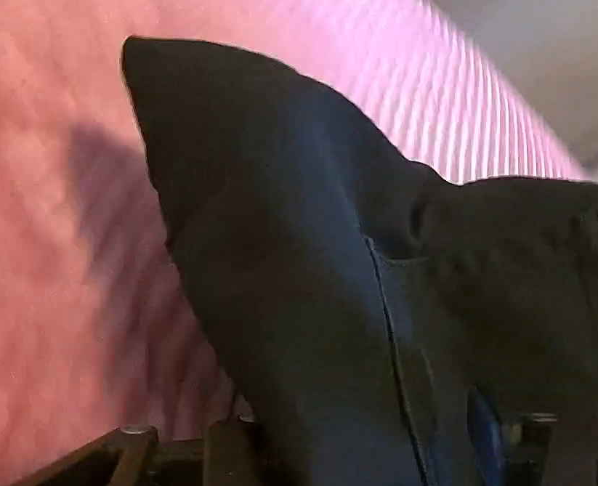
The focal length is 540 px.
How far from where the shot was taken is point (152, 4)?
289 millimetres

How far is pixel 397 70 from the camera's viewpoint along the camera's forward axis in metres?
0.412

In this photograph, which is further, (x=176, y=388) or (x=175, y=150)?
(x=176, y=388)

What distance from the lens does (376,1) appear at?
1.527 ft

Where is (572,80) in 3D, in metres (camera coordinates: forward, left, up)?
(1.708, -0.944, 0.596)

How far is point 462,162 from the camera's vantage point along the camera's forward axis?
39.5cm

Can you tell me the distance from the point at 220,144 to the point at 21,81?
137 mm

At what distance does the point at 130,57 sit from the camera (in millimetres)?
158

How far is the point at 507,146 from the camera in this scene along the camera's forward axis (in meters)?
0.462

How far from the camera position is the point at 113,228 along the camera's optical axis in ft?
0.679

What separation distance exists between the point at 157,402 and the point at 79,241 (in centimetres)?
6.7

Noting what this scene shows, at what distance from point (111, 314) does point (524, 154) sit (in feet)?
1.342

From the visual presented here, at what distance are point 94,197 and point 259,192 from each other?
106mm

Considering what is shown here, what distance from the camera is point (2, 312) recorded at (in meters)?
0.167

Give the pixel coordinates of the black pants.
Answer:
[320, 282]

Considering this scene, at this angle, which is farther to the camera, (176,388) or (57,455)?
(176,388)

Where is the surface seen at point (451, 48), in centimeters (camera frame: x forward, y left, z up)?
(50.9, -14.6, 19.7)

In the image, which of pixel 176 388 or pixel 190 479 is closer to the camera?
pixel 190 479
